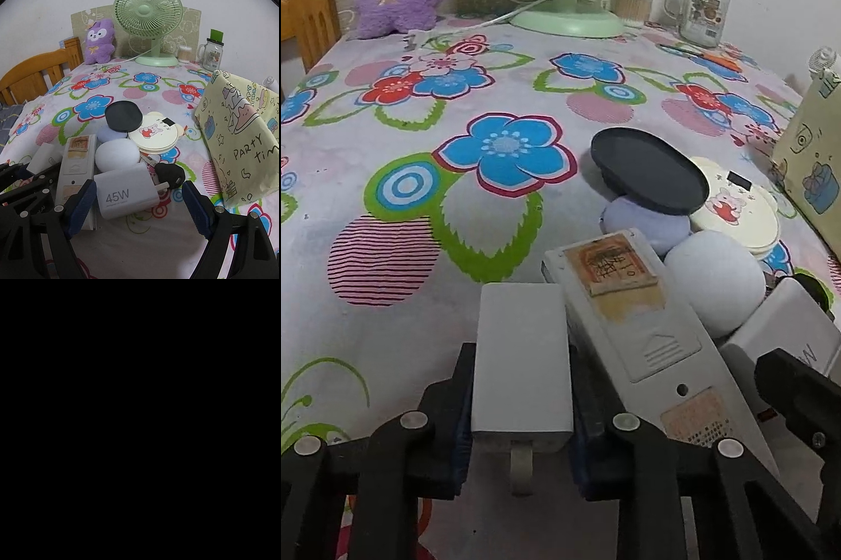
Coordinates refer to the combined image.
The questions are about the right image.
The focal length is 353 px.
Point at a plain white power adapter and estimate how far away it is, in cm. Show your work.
Position in the image: (522, 378)
Endpoints: (473, 389), (571, 389)
Apparent size = 571 − 473 = 98 px
True size ≈ 2.5 cm
Distance = focal length × true size / apparent size = 353 × 2.5 / 98 = 9.0 cm
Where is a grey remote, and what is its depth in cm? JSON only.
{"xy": [631, 315], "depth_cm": 11.8}
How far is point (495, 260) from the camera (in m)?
0.16
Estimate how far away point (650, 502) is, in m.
0.05
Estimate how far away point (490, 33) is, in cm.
38.3
